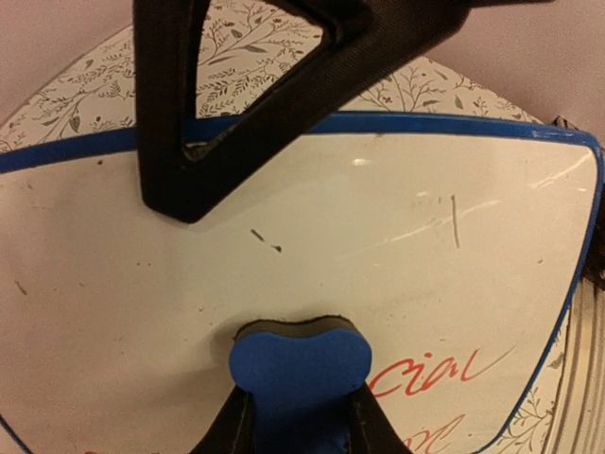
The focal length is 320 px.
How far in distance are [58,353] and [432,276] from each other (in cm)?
13.4

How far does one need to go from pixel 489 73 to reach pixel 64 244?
0.582 metres

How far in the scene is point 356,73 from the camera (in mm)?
56

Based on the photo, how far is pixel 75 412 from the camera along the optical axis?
9.7cm

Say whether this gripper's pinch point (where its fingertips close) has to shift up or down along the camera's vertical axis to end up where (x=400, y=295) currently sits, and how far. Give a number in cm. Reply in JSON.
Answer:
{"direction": "up", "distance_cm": 2.9}

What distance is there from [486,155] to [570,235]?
2.55 inches

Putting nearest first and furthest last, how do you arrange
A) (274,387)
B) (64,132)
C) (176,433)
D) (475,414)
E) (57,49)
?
(274,387) → (176,433) → (475,414) → (64,132) → (57,49)

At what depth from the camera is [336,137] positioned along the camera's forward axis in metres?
0.078

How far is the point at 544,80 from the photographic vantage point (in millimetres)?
390

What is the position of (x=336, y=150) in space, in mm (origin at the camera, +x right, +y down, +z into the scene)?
(9, -18, 79)

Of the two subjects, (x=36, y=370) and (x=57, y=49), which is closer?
(x=36, y=370)

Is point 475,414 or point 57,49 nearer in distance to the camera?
point 475,414

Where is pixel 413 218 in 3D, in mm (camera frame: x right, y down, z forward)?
(32, -1, 88)

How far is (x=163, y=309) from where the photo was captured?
0.083 m

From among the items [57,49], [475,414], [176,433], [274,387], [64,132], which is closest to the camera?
[274,387]

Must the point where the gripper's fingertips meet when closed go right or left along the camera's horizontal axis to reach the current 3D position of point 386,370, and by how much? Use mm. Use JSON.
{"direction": "right", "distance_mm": 31}

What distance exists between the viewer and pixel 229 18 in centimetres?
42.8

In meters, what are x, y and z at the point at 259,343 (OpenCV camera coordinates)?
(-0.010, 0.030, 0.077)

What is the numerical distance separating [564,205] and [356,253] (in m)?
0.089

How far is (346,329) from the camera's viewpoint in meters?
0.079

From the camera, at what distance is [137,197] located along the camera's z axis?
0.244ft

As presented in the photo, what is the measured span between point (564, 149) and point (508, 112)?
1.277ft

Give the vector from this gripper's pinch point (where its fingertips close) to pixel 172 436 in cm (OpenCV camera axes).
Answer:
(-5.1, 3.3, 0.8)

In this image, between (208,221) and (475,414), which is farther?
(475,414)

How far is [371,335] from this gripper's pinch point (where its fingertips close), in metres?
0.028

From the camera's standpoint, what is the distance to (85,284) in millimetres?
81
